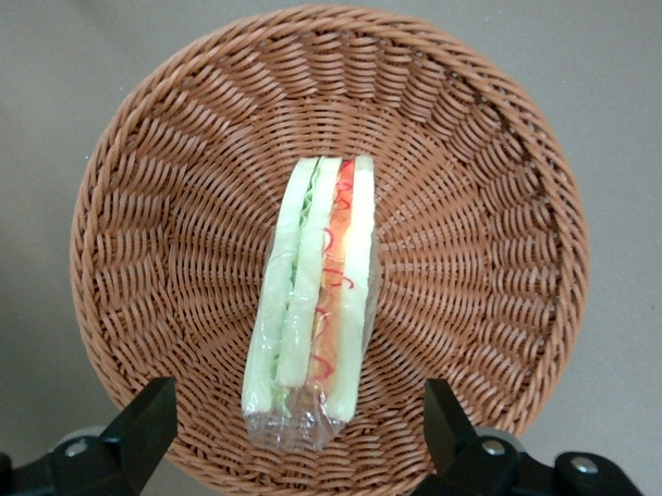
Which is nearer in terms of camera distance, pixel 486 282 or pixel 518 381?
pixel 518 381

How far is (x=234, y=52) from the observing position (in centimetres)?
23.2

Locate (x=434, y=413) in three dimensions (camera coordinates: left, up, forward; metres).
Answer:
(-0.032, -0.051, 0.130)

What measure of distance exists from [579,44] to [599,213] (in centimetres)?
11.2

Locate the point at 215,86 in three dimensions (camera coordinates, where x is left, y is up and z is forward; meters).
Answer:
(0.067, 0.094, 0.244)

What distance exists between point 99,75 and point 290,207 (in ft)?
0.573

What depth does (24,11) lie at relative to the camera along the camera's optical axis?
0.920ft

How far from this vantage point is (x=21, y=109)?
0.944 ft

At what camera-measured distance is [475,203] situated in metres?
0.271

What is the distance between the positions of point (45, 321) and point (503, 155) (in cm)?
32.9

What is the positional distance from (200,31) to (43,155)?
13.8 centimetres

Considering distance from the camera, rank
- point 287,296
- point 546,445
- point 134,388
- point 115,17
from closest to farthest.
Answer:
1. point 287,296
2. point 134,388
3. point 115,17
4. point 546,445

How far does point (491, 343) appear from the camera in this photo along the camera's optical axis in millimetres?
269

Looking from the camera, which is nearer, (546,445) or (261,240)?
(261,240)

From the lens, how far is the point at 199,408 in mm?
274

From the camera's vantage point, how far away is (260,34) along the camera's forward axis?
0.224 metres

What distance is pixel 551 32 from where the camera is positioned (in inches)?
10.65

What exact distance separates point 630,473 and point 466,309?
0.587ft

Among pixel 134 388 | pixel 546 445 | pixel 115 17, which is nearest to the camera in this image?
pixel 134 388

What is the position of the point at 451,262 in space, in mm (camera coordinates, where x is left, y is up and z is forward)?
(-78, -9, 272)

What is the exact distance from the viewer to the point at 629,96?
273 mm

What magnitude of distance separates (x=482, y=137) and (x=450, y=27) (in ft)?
0.280

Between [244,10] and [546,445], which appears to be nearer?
[244,10]
